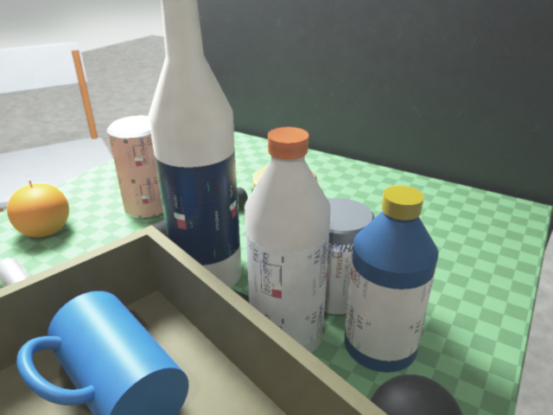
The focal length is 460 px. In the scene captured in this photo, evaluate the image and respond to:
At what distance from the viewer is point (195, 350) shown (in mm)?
419

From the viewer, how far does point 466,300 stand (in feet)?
1.568

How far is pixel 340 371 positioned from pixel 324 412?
88 mm

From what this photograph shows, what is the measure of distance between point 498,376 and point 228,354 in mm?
234

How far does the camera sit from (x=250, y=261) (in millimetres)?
379

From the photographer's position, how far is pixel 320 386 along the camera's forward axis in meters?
0.308

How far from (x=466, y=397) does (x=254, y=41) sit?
2.049 ft

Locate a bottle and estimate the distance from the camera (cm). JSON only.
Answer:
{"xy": [289, 240], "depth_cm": 34.5}

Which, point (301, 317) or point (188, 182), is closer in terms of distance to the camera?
point (301, 317)

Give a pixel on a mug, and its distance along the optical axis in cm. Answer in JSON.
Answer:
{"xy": [105, 361], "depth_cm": 33.0}

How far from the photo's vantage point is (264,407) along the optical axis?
36.9 centimetres

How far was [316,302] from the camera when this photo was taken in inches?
15.38

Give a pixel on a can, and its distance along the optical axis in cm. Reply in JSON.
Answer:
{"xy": [136, 167], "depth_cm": 57.2}

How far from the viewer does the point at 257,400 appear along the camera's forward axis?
374 millimetres

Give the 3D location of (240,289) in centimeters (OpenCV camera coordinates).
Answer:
(-3.9, 8.8, 49.5)

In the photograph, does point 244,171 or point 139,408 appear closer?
point 139,408

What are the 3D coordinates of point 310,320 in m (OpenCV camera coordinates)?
(0.029, 0.097, 0.396)

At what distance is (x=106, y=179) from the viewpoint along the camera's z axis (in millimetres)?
715

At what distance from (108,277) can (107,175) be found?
328 millimetres
